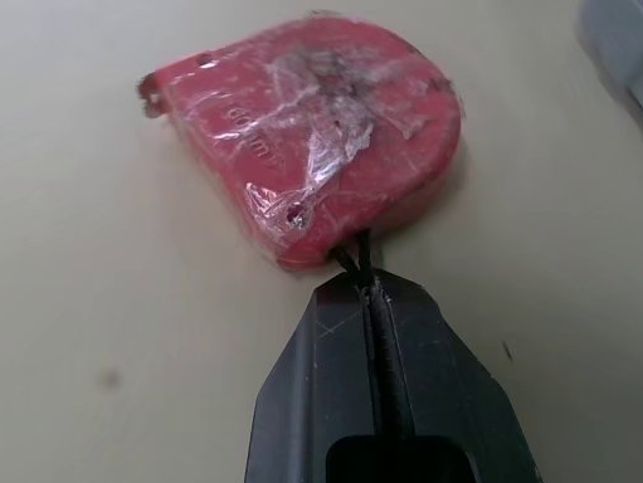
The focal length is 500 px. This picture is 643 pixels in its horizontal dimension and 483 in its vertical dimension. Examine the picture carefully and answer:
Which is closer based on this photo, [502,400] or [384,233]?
[502,400]

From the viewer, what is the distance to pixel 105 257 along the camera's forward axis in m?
0.099

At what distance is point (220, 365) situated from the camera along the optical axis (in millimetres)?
88

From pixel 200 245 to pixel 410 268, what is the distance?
0.043 metres

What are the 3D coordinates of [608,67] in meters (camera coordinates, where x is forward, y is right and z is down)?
(0.132, 0.076, -0.046)

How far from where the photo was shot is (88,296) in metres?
0.095

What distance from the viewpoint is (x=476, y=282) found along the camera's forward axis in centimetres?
10.0

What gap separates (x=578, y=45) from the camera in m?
0.137

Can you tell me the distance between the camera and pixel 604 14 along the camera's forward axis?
0.132 metres

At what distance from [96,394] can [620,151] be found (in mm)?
126

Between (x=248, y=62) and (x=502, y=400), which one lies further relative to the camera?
(x=248, y=62)

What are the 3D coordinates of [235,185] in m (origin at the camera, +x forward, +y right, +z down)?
(0.096, -0.017, -0.011)

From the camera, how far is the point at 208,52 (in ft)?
0.372

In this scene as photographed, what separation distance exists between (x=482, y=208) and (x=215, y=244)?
2.28 inches

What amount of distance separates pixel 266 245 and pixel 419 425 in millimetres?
47

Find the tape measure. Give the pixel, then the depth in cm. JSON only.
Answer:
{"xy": [312, 137], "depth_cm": 10.0}

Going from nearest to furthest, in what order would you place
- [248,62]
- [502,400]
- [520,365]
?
1. [502,400]
2. [520,365]
3. [248,62]

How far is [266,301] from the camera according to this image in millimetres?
95
